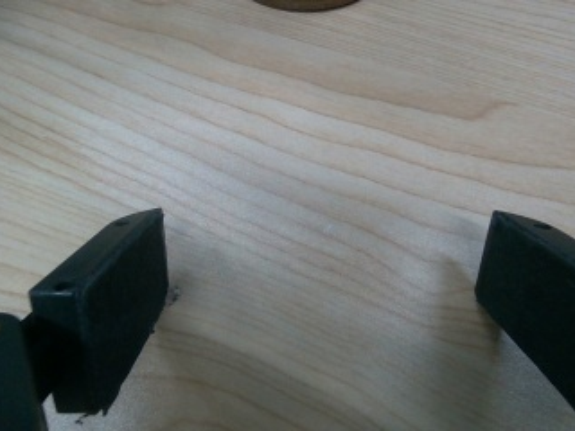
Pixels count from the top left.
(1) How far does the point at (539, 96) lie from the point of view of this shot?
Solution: 13.5 centimeters.
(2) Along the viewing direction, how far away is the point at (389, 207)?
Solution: 11.5 centimeters.
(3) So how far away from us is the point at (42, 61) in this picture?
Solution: 14.2 centimeters.
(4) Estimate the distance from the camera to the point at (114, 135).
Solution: 12.7 centimeters.
